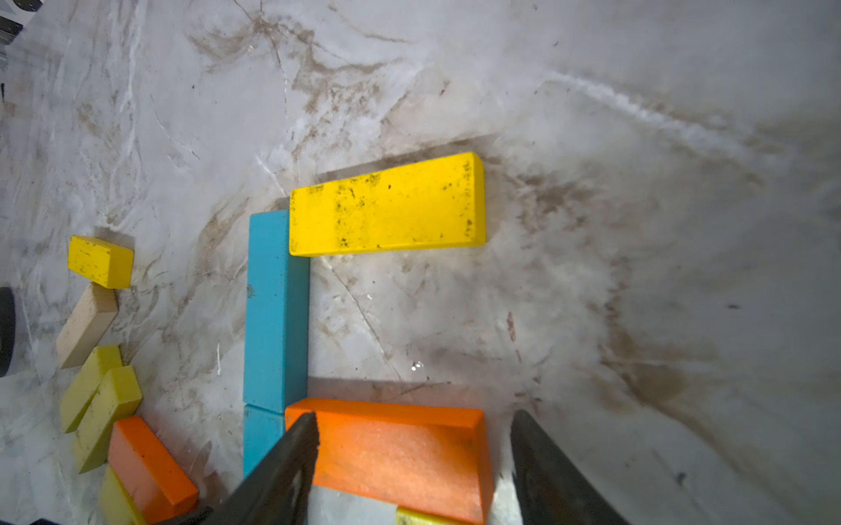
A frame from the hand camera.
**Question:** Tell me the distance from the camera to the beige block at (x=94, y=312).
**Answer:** Approximately 9.4 inches.

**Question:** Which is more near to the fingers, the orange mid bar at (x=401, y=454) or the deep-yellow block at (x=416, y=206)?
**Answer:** The orange mid bar.

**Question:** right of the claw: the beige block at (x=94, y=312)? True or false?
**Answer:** False.

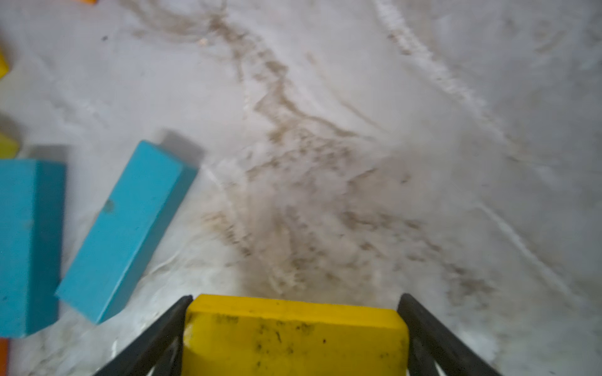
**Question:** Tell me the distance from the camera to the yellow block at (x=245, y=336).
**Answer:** Approximately 2.9 inches.

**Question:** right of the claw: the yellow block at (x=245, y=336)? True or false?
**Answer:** False.

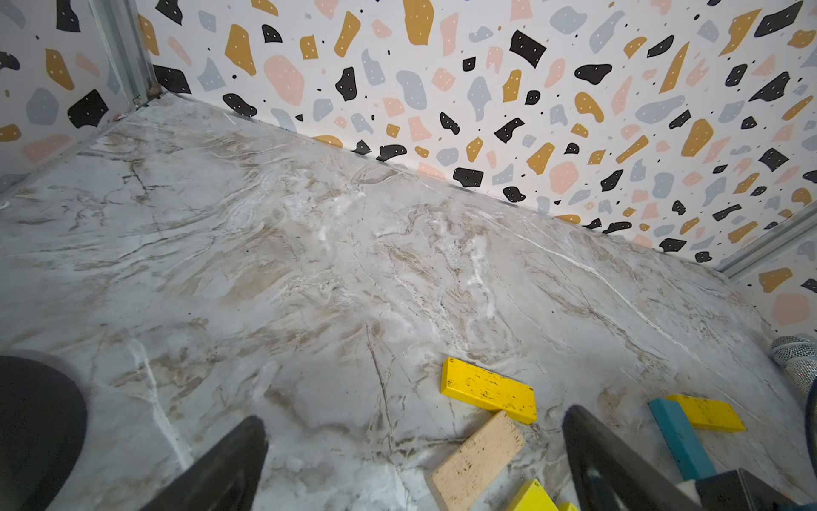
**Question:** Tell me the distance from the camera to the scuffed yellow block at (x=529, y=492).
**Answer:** Approximately 8.8 inches.

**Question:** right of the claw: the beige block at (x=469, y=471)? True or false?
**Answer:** True.

